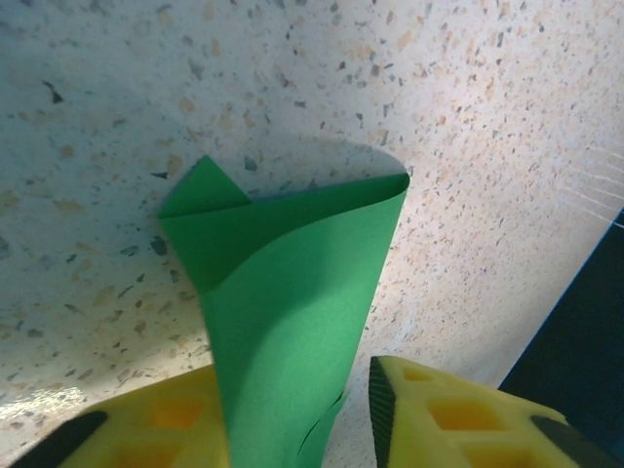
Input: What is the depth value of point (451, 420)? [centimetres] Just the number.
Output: 7.0
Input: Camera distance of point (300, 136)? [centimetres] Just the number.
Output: 9.1
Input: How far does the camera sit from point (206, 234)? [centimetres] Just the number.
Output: 8.1
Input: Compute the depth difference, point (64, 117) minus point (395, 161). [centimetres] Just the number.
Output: -6.1
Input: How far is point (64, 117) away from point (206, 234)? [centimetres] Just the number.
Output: 3.3
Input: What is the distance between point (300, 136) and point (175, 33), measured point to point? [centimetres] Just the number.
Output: 3.6
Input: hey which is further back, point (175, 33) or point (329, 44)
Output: point (329, 44)
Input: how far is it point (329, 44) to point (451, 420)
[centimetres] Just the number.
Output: 8.1
